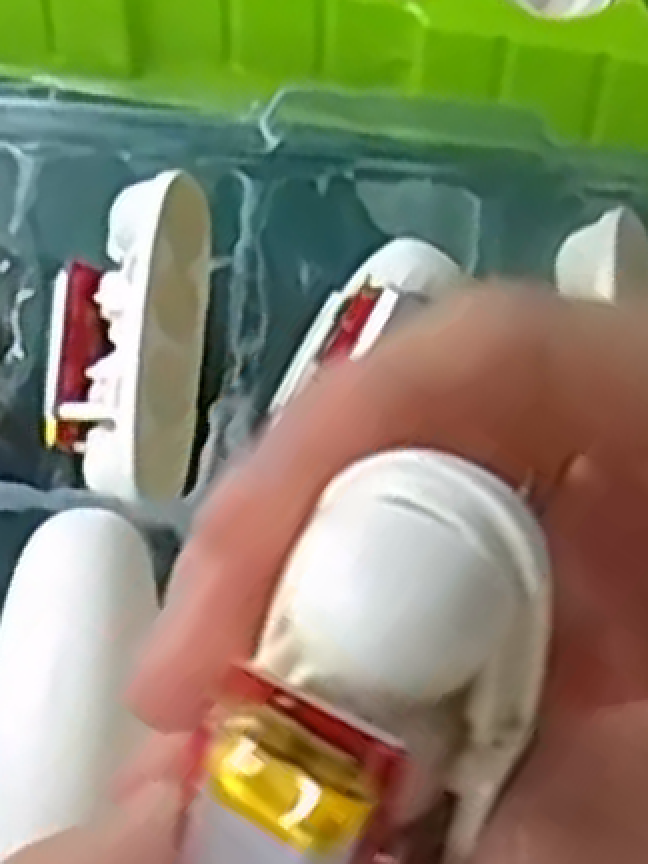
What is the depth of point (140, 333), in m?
0.273
